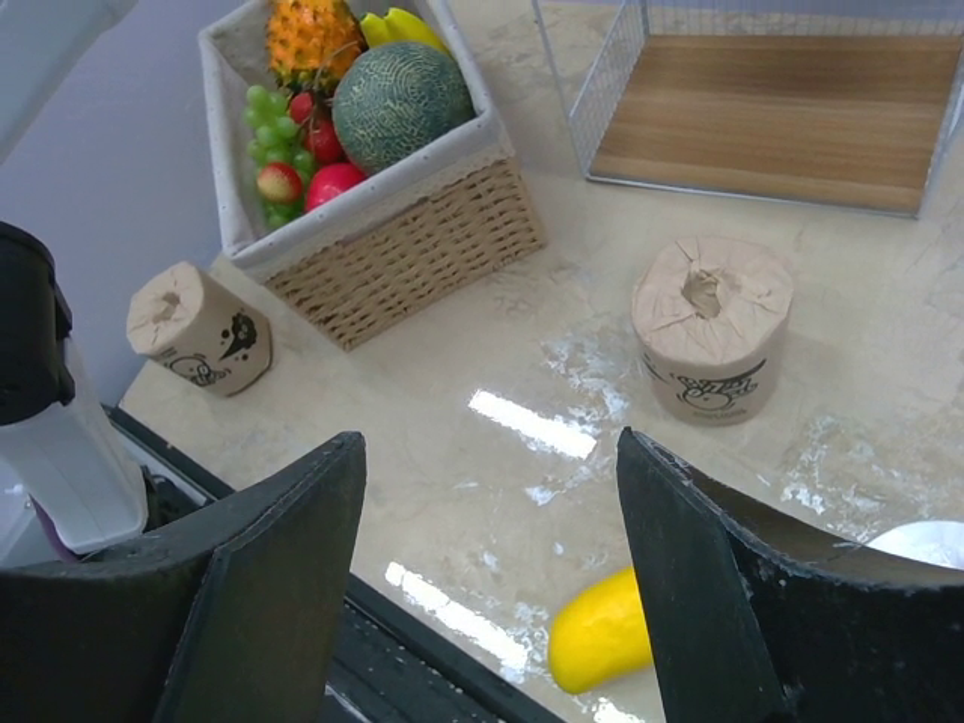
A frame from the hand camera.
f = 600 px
From the fingertips, the distance to the fruit basket located at column 440, row 219 comes to 40.9 centimetres.
The fingertips would draw even with the tan paper towel roll located at column 711, row 302 after a forward move of 21.1 centimetres.
I need to move sideways to line up with the tan paper towel roll located at column 711, row 302, and the move is 14.9 centimetres to the right.
